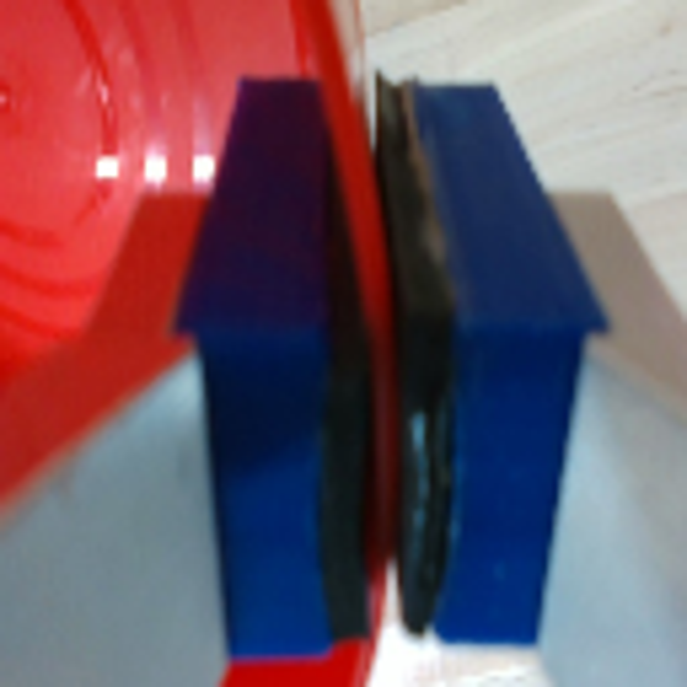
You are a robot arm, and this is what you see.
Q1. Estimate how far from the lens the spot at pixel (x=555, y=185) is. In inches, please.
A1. 14.3

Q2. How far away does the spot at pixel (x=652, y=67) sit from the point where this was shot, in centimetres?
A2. 33.6

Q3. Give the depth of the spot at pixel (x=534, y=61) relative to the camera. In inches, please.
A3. 13.1

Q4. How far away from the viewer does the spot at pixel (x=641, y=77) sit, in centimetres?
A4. 33.8

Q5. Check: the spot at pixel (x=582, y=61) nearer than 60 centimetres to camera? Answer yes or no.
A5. yes

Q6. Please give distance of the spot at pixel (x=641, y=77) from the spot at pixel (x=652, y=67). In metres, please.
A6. 0.006

